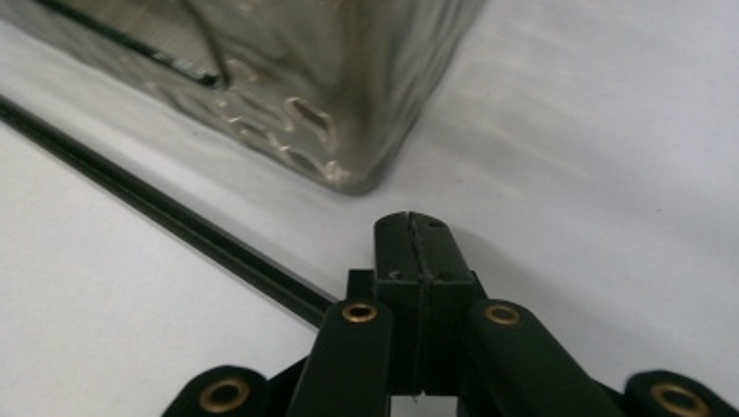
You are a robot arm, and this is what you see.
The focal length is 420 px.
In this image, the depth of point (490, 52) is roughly 14.1 cm.
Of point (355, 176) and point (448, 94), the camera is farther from point (448, 94).
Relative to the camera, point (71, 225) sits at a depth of 11.5 cm.
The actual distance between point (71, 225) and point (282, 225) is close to 6.0 cm.
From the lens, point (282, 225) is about 11.8 cm away.
